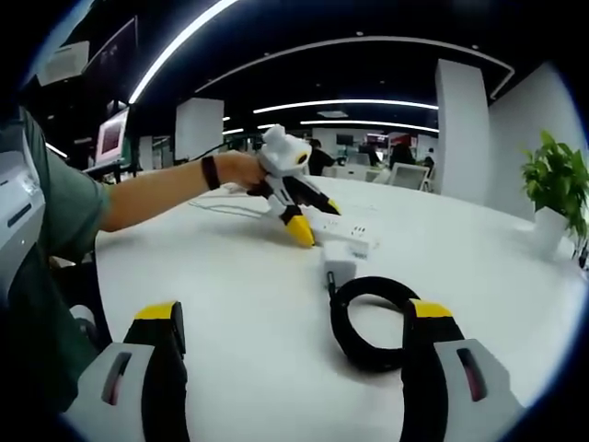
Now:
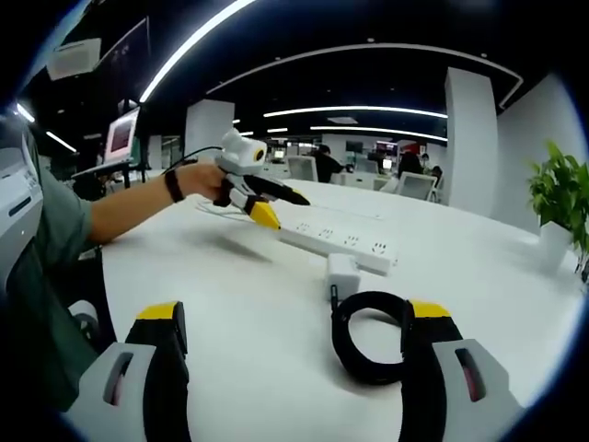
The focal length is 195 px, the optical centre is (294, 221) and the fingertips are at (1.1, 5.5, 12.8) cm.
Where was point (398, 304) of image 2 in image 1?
[399, 290]
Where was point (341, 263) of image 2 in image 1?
[336, 250]
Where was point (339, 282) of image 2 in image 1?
[335, 268]
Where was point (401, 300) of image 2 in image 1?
[402, 287]
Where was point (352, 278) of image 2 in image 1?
[348, 264]
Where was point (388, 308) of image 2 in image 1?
[389, 295]
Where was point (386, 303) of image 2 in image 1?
[386, 289]
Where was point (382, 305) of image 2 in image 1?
[382, 291]
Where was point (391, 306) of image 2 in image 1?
[391, 292]
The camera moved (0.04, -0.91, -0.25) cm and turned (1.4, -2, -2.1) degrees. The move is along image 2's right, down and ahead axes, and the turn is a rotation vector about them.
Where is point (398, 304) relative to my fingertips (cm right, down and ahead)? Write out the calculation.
Same point in image 1: (399, 290)
Lens distortion: too large to triangulate
Estimated depth ≈ 16.3 cm
Right of the camera ≈ 10.6 cm
Down from the camera ≈ 8.4 cm
From the fingertips = (right, down, depth) - fingertips = (10.6, 8.4, 16.3) - (1.1, 5.5, 12.8) = (9.5, 2.9, 3.5) cm
Between the fingers? no
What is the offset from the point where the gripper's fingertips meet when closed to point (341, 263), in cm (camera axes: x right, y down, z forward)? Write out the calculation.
Same point in image 1: (336, 250)
Lens distortion: small
Without the rotation = (336, 250) rotated by (-1.4, 2, 2.1) degrees = (342, 257)
Shift in y = 257 - 263 = -6 px, too small to triangulate
Estimated depth ≈ 20.3 cm
Right of the camera ≈ 5.1 cm
Down from the camera ≈ 4.6 cm
From the fingertips = (right, down, depth) - fingertips = (5.1, 4.6, 20.3) - (1.1, 5.5, 12.8) = (4.0, -0.9, 7.5) cm
Between the fingers? no
